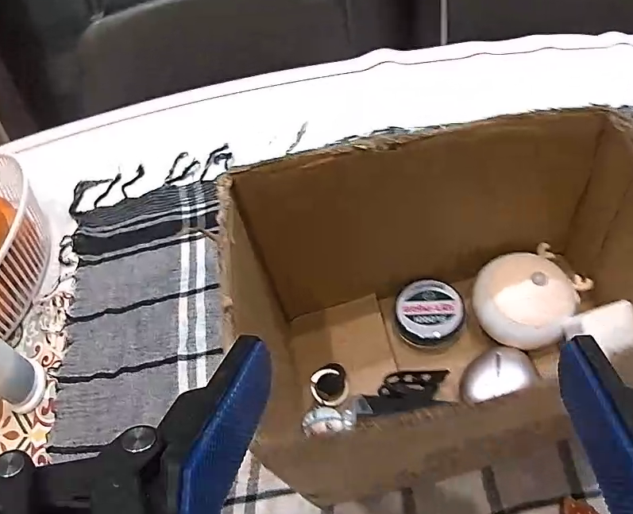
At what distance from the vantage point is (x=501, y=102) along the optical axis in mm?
493

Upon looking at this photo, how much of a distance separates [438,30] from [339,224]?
4.468 feet

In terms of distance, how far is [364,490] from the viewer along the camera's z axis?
25.1cm

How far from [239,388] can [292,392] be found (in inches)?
7.78

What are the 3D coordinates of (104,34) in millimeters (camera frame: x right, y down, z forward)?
(-302, -287, 571)

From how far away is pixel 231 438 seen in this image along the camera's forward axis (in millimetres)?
97

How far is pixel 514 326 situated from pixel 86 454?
0.324 m

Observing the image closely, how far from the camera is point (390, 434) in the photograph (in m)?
0.170

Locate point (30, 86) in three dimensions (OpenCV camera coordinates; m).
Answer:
(-1.088, -0.581, 1.501)

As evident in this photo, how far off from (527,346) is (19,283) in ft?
1.416

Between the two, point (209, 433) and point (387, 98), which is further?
point (387, 98)

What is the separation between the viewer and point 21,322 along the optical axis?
41.3cm

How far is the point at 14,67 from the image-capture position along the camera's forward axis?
4.696 ft

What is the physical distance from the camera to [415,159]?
0.262 metres

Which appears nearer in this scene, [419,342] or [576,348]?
[576,348]

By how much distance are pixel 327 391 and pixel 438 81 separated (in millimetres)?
391

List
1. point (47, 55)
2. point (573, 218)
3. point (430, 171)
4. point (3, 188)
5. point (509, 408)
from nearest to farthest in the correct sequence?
point (509, 408)
point (430, 171)
point (573, 218)
point (3, 188)
point (47, 55)

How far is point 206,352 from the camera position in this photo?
36.4 centimetres

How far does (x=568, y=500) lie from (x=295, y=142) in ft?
1.343

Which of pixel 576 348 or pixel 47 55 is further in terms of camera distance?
pixel 47 55

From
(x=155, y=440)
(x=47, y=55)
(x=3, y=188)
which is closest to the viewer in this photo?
(x=155, y=440)

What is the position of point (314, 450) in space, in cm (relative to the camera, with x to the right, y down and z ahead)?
(-0.3, 7.2, 17.4)

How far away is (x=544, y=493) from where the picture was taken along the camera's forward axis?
10.08 inches
